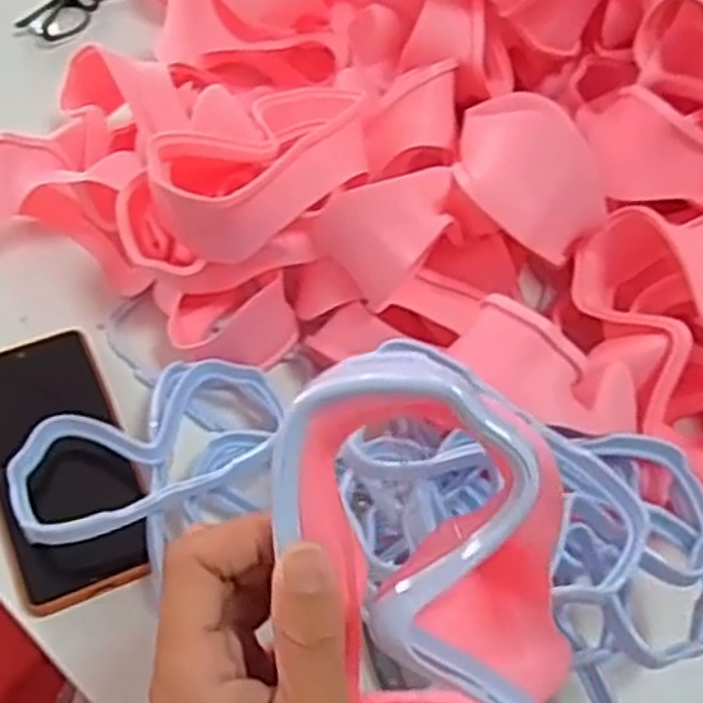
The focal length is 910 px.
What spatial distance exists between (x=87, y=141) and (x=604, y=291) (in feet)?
1.125

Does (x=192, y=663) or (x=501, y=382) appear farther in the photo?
(x=501, y=382)

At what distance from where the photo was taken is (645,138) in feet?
1.741

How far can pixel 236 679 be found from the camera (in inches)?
10.13

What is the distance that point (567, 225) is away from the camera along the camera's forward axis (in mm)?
490

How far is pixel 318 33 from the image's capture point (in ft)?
2.085

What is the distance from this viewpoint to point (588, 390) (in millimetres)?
457

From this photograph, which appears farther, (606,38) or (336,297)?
(606,38)

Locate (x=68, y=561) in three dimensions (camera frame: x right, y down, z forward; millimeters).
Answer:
(-153, 113, 485)

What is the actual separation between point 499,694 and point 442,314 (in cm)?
28.1

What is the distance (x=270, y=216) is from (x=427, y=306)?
10.3cm

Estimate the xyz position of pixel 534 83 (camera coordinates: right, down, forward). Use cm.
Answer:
(13.1, -19.2, 65.7)

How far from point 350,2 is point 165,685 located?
1.700 ft

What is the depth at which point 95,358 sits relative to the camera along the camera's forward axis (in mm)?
548

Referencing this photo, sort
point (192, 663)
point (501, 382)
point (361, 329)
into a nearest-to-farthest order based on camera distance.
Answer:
point (192, 663), point (501, 382), point (361, 329)

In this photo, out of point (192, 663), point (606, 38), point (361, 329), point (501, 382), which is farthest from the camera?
point (606, 38)

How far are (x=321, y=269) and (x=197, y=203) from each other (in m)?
0.091

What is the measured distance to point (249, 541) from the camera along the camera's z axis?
0.897 ft

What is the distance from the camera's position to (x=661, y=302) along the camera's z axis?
51.0cm

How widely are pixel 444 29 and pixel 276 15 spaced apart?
0.375ft

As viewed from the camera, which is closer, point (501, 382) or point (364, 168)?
point (501, 382)

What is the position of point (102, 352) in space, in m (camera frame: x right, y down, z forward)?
(-0.153, 0.001, 0.555)

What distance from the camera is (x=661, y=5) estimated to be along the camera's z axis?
1.792 feet
